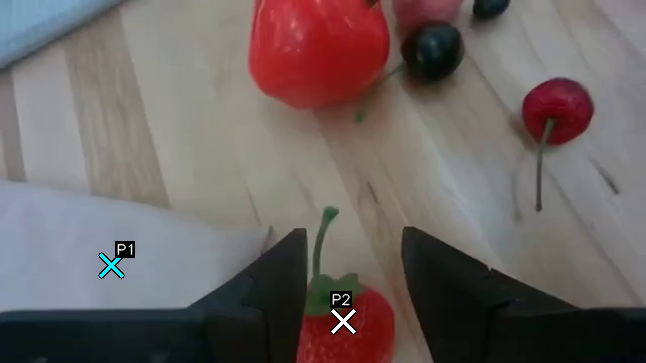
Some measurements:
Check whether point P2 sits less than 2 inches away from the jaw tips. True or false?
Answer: True.
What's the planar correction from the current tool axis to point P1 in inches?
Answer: 4.4 inches to the left, 1.4 inches down.
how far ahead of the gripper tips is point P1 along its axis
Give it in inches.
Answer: 1.4 inches.
